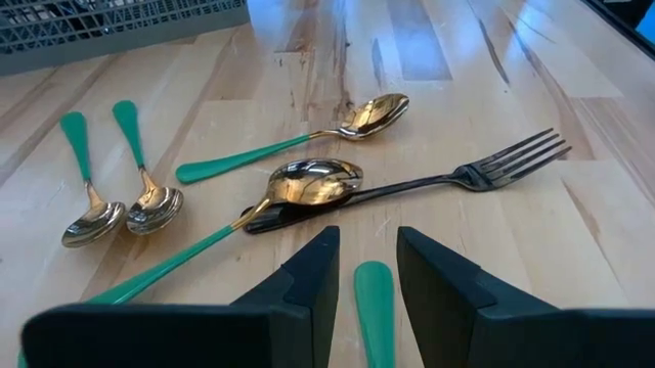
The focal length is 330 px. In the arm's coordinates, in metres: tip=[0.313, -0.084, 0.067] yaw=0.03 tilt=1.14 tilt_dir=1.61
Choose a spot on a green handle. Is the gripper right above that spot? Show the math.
Green handle: pixel (376, 311)
Spot straight below the gripper: (356, 328)
Offset right in the picture ≈ 0.010 m
Offset up in the picture ≈ 0.007 m
Picture right, in the arm's axes = (cos(yaw), sin(yaw)) = (cos(0.03), sin(0.03)) = (1.000, 0.030)
Picture up, in the arm's axes = (-sin(yaw), cos(yaw)) = (-0.030, 1.000)
Move = offset right × picture right + offset up × picture up = 0.010 × (1.000, 0.030) + 0.007 × (-0.030, 1.000) = (0.010, 0.007) m
New position = tip + move = (0.313, -0.084) + (0.010, 0.007) = (0.323, -0.077) m
Length of the move = √(0.010² + 0.007²) = 0.012 m
Lined up (within 0.02 m)? 0.012 < 0.02, so yes
